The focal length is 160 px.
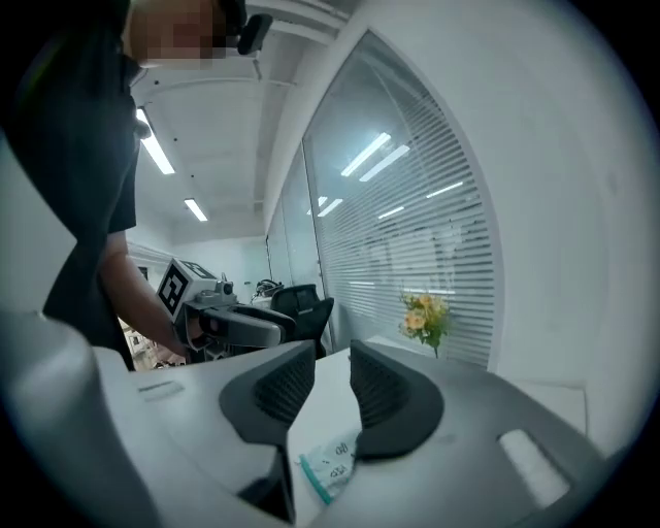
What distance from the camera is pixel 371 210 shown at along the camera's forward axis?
0.722 metres

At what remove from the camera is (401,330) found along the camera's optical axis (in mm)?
462

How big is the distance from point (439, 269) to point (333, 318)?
93.9 cm

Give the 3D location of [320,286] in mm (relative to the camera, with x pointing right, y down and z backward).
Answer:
(-98, 192, -1353)

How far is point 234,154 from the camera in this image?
7.165 ft

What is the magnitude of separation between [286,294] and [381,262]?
0.560 m

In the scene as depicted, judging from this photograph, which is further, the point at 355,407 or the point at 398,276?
the point at 398,276

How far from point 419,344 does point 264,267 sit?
4512mm

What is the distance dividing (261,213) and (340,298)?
4.283 metres

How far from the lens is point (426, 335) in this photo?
407 mm

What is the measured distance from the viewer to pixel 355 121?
701 millimetres

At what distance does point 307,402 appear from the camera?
14.14 inches

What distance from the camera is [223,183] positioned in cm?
276.1

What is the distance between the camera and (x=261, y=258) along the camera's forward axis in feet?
14.316

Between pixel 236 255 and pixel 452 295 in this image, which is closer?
pixel 452 295

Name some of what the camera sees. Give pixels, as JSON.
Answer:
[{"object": "pouch", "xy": [332, 459]}]

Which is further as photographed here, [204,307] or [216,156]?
[216,156]

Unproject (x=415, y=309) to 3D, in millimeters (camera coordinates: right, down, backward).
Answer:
(272, 148, -461)
